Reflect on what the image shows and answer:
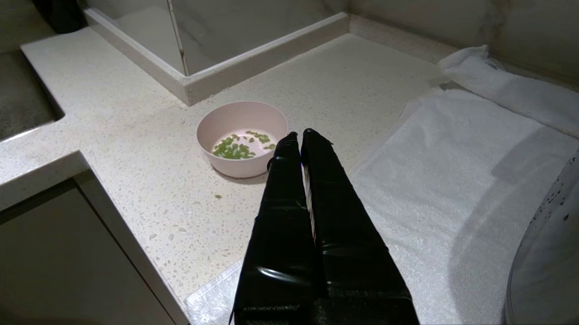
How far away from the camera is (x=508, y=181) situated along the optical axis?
15.87 inches

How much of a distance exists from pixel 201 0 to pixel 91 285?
58.2 cm

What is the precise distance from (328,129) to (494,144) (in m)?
0.22

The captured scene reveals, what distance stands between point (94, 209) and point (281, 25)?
0.48 meters

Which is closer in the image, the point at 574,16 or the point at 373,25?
the point at 574,16

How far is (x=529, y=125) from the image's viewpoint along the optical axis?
464 millimetres

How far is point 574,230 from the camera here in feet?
0.62

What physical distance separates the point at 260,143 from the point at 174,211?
0.15m

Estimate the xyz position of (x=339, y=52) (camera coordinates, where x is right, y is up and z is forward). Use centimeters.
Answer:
(9.9, 22.8, 67.7)

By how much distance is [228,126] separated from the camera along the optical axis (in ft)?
1.56

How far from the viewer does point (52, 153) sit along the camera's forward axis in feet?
1.52

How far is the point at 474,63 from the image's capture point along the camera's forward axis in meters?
0.52

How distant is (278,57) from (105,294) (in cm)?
61.4

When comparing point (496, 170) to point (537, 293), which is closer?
point (537, 293)

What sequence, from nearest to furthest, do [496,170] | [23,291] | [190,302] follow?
1. [190,302]
2. [496,170]
3. [23,291]

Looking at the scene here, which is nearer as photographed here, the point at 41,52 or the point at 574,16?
the point at 574,16

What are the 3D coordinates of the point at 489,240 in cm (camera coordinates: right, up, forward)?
(20.5, -8.1, 34.6)

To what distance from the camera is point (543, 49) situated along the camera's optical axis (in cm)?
51.7

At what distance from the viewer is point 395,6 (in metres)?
0.65

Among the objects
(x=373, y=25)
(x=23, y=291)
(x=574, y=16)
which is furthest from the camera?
(x=373, y=25)

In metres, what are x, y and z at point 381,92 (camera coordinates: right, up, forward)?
(0.155, 0.120, 0.564)

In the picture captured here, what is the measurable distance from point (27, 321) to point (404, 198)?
690 mm

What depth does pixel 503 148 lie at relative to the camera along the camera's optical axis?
1.448 feet
